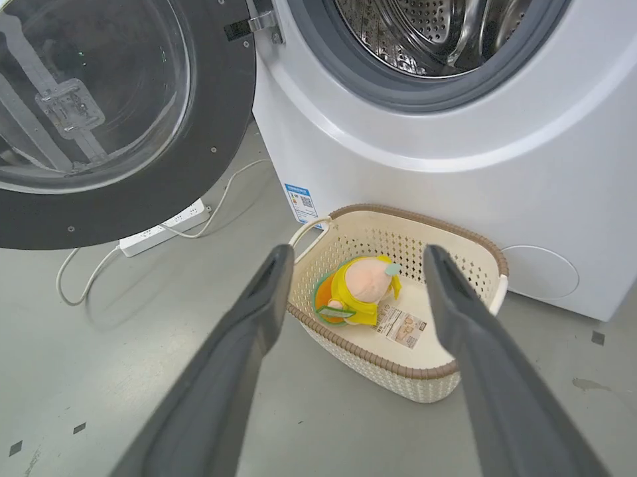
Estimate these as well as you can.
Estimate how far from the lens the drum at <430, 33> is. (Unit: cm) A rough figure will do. Approximately 67 centimeters
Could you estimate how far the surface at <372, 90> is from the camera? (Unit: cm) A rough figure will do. Approximately 44 centimeters
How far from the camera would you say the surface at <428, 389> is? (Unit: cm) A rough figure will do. Approximately 38 centimeters
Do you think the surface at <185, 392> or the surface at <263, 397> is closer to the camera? The surface at <185, 392>
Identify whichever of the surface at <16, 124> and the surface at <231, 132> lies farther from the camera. The surface at <231, 132>
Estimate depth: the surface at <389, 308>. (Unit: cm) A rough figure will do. Approximately 56 centimeters
